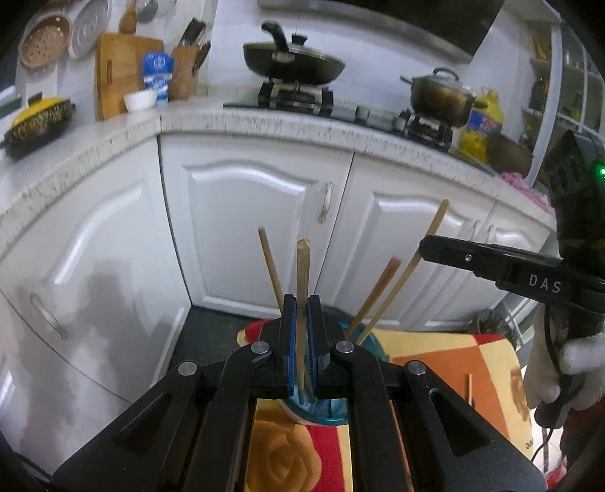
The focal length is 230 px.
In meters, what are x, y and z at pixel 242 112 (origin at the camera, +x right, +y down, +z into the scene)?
(-0.111, -0.264, 0.393)

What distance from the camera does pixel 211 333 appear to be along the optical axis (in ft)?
2.650

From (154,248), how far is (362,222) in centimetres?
54.1

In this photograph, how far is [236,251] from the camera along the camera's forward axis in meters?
0.648

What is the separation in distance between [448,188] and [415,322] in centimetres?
59.5

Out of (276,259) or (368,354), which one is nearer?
(368,354)

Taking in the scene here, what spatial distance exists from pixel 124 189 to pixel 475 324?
1.200 meters

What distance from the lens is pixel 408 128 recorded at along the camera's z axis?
642 millimetres

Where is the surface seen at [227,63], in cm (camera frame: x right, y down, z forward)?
(-30.8, -79.1, 73.1)

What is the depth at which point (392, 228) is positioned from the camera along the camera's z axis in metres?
0.560

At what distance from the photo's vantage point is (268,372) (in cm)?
7.1

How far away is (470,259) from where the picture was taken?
4.62 inches

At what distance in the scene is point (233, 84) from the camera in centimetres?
80.0

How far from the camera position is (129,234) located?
40.9 cm

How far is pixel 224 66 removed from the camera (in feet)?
2.427

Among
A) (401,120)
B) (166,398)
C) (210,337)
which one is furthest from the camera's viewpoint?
(210,337)

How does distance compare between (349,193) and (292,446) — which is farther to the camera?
(349,193)

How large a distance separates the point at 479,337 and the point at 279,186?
1.863 feet

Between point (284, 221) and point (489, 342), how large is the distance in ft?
1.887

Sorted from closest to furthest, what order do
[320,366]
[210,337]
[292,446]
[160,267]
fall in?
[320,366] < [292,446] < [160,267] < [210,337]

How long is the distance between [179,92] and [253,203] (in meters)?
0.545

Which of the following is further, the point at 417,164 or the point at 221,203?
the point at 221,203

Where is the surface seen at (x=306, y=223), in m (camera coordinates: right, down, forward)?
(0.017, -0.059, 0.569)
